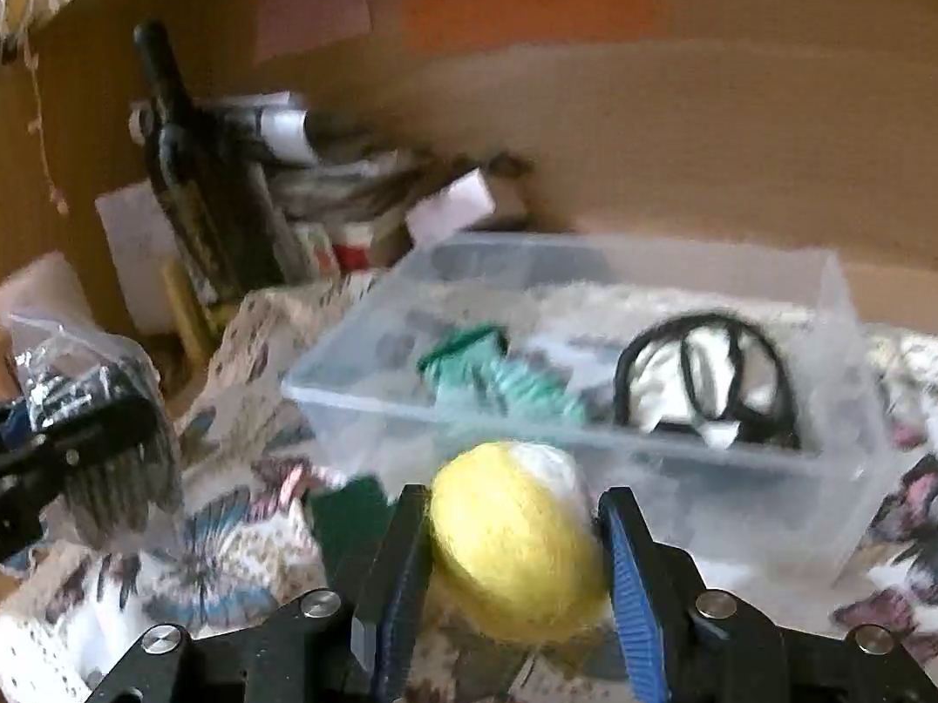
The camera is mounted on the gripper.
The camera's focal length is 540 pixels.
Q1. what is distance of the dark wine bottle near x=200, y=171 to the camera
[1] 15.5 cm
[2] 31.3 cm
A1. [2] 31.3 cm

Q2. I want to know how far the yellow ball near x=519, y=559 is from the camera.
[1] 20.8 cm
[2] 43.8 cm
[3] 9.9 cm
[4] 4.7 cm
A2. [3] 9.9 cm

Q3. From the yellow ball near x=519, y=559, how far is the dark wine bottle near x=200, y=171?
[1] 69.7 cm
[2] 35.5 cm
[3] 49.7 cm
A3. [2] 35.5 cm

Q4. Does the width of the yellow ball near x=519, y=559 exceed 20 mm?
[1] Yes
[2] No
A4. [1] Yes

